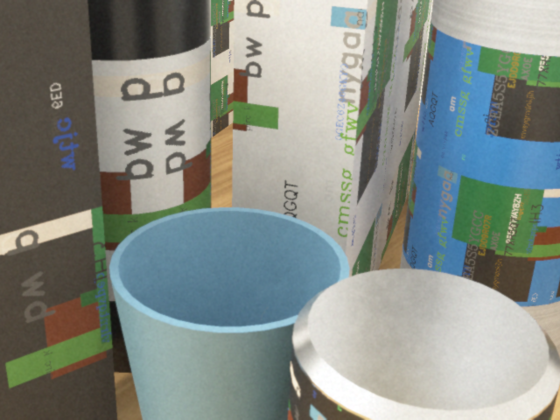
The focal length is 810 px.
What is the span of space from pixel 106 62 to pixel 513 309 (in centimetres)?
17.3

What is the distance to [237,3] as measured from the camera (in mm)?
312

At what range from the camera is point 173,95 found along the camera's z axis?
12.74 inches

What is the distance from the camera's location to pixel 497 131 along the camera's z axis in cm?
33.3

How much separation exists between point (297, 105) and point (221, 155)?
28.6 centimetres

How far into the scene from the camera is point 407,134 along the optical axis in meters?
0.490

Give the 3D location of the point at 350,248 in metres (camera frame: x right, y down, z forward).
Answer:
(0.031, 0.017, 0.356)

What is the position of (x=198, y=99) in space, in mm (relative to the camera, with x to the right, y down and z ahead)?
(-34, -46, 336)

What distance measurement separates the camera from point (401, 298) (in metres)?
0.241

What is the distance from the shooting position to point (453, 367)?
0.701ft

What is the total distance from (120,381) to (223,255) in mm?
92

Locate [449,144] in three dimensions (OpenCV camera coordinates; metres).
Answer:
(0.073, -0.028, 0.350)

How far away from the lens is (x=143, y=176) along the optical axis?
0.332m

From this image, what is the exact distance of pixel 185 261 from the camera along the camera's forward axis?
0.318 meters

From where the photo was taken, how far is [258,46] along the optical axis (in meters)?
0.317

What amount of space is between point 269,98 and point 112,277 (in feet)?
0.333

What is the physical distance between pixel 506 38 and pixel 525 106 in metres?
0.028

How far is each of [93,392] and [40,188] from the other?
0.092m
